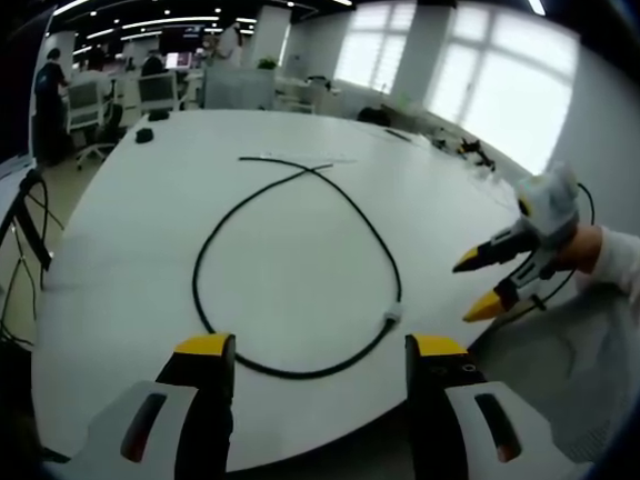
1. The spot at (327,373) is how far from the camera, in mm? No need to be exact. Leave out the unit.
218
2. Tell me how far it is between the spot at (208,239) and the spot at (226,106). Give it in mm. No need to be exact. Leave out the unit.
1187
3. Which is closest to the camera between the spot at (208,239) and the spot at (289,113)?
spot at (208,239)
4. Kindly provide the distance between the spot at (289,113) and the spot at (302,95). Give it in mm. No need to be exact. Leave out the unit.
2385
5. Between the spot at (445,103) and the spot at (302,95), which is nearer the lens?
spot at (445,103)
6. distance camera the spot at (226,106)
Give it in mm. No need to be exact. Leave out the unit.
1132
